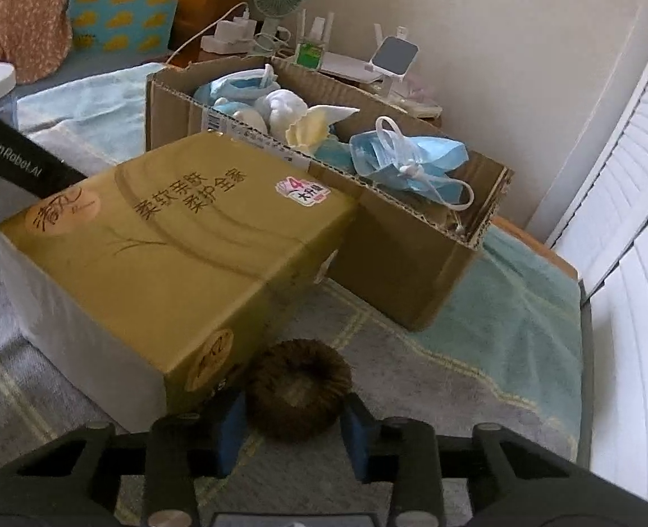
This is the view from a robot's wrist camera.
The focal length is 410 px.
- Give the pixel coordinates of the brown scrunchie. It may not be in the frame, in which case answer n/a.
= [309, 362]
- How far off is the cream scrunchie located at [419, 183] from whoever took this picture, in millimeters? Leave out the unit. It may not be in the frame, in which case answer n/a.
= n/a
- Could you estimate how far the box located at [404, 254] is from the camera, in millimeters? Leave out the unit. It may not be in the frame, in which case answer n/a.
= 202
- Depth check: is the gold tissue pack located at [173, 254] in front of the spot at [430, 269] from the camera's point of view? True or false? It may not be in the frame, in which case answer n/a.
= true
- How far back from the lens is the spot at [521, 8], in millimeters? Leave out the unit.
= 667
